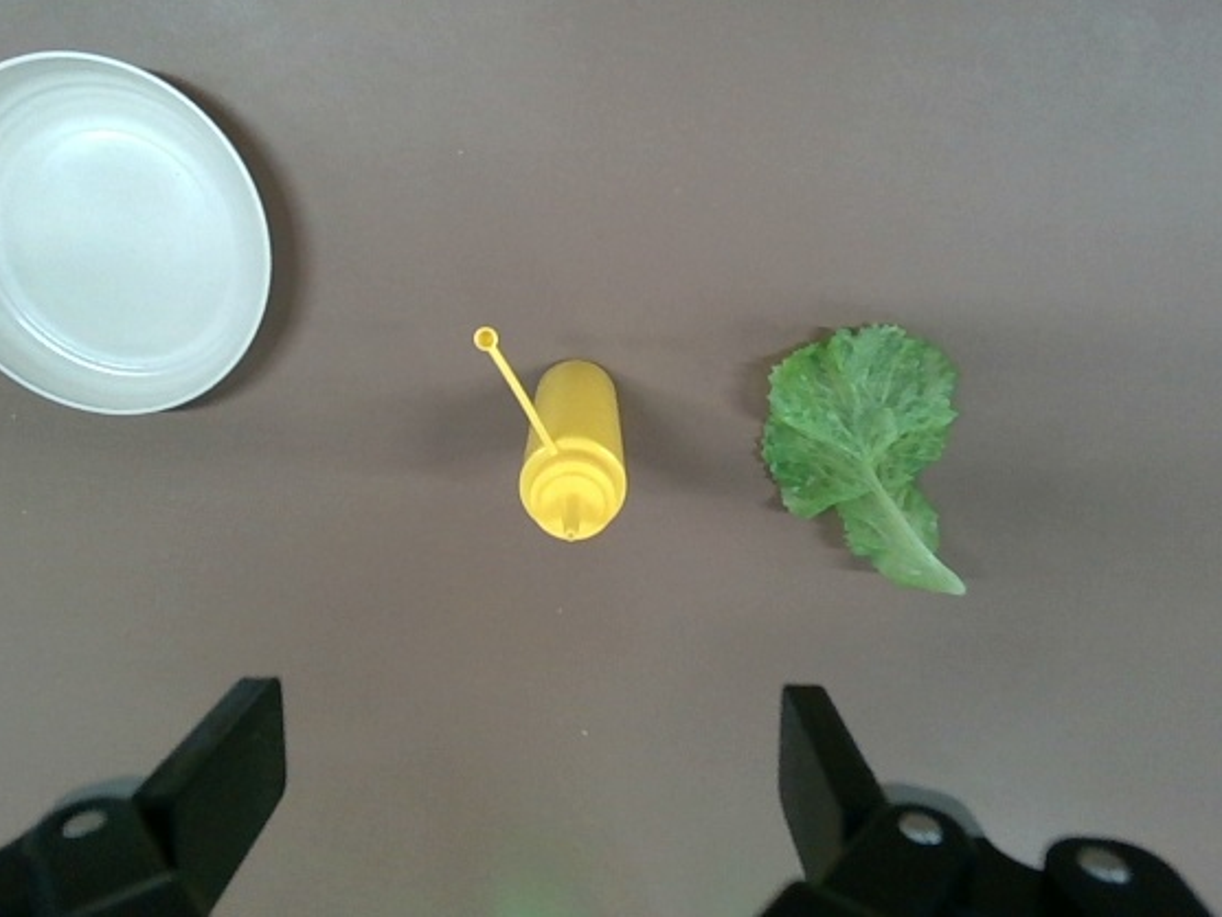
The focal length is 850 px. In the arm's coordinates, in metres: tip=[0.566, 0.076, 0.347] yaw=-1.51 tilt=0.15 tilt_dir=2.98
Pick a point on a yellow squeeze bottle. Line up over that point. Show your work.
Yellow squeeze bottle: at (573, 461)
Where the gripper would land: (591, 339)
Offset right in the picture ~ -0.003 m
Offset up in the picture ~ -0.024 m
Picture right, in the arm's axes = (cos(yaw), sin(yaw)) = (cos(-1.51), sin(-1.51)) = (0.061, -0.998)
Picture up, in the arm's axes = (-sin(yaw), cos(yaw)) = (0.998, 0.061)
Move = offset right * picture right + offset up * picture up = -0.003 * (0.061, -0.998) + (-0.024) * (0.998, 0.061) = (-0.024, 0.002) m
Goal = tip + move = (0.566, 0.076) + (-0.024, 0.002) = (0.542, 0.078) m
Length of the move = sqrt((-0.024)**2 + 0.002**2) = 0.024 m
Already lined up (within 0.02 m)? 0.024 >= 0.02, so no
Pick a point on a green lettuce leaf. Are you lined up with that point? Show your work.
Green lettuce leaf: at (861, 400)
Where the gripper would land: (591, 339)
Offset right in the picture ~ 0.155 m
Offset up in the picture ~ -0.032 m
Picture right, in the arm's axes = (cos(yaw), sin(yaw)) = (cos(-1.51), sin(-1.51)) = (0.061, -0.998)
Picture up, in the arm's axes = (-sin(yaw), cos(yaw)) = (0.998, 0.061)
Move = offset right * picture right + offset up * picture up = 0.155 * (0.061, -0.998) + (-0.032) * (0.998, 0.061) = (-0.022, -0.157) m
Goal = tip + move = (0.566, 0.076) + (-0.022, -0.157) = (0.544, -0.081) m
Length of the move = sqrt((-0.022)**2 + (-0.157)**2) = 0.159 m
Lined up (within 0.02 m)? 0.159 >= 0.02, so no
